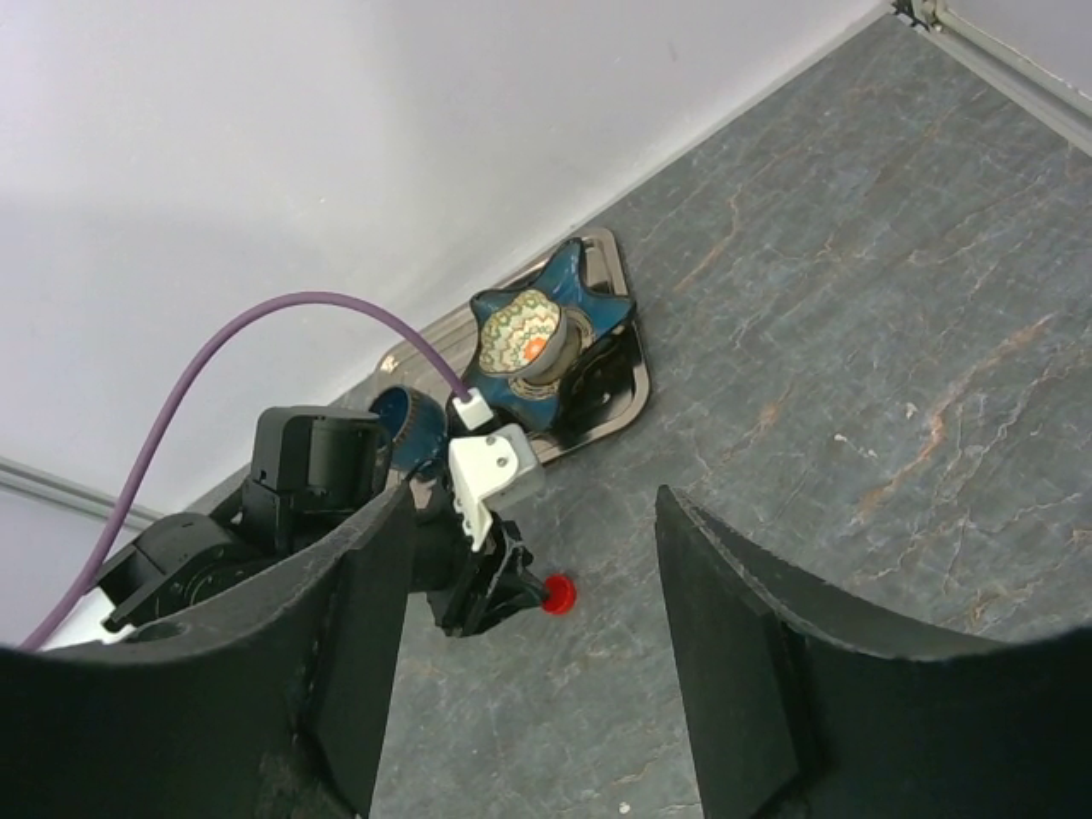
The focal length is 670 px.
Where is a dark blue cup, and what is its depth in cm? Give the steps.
Position in the image: (415, 422)
Edge pixels: (398, 386), (427, 459)
Span in pixels = √((427 - 398)² + (459 - 386)²) = 79 px
Physical span ≈ 8.2 cm
Distance = focal length · physical span / span in pixels = 670 · 8.2 / 79 = 69.5 cm
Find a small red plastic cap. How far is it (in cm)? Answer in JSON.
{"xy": [558, 604], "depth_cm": 52.6}
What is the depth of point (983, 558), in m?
0.381
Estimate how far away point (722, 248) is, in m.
0.608
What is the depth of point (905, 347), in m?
0.465
